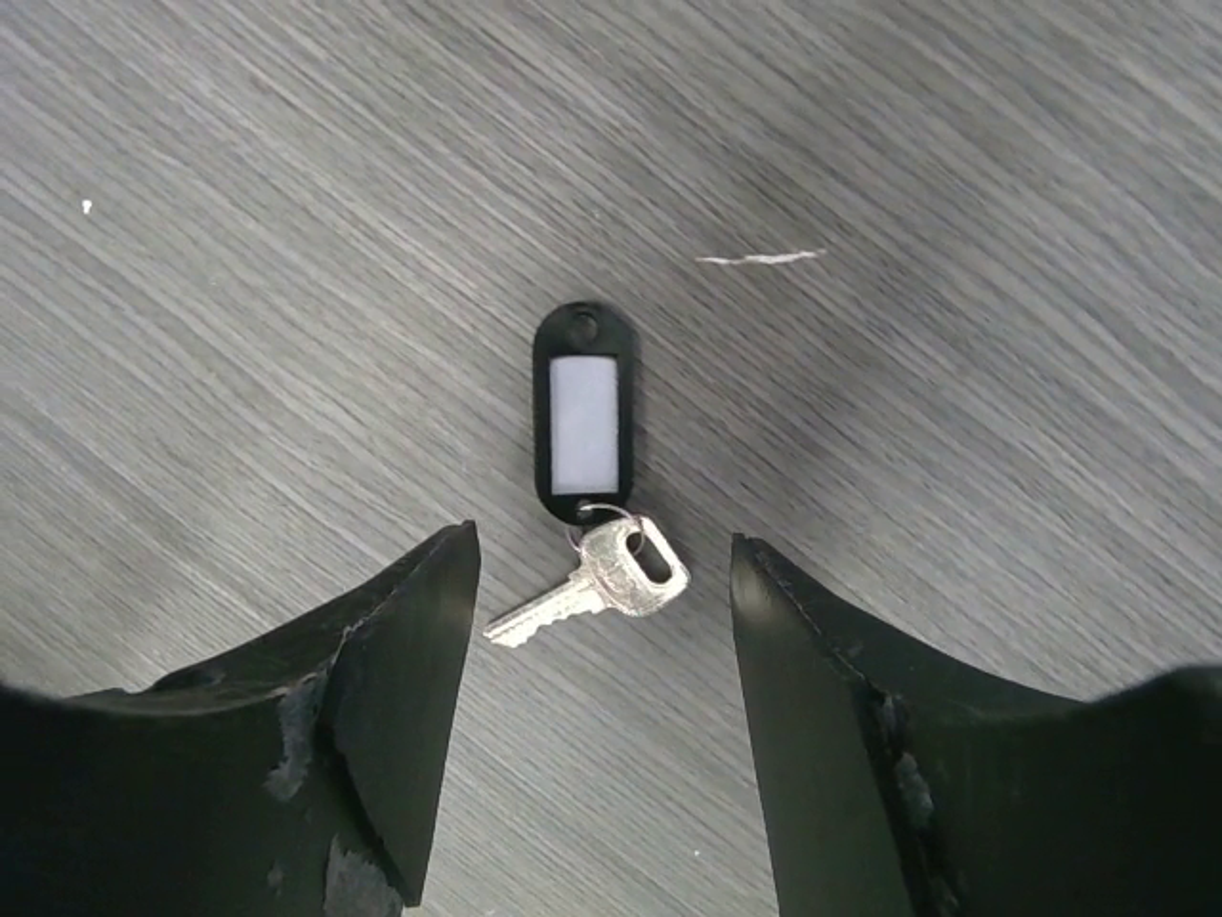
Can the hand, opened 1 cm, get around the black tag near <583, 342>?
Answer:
No
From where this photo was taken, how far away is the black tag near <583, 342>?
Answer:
15.7 cm
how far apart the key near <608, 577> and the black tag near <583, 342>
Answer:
5.5 cm
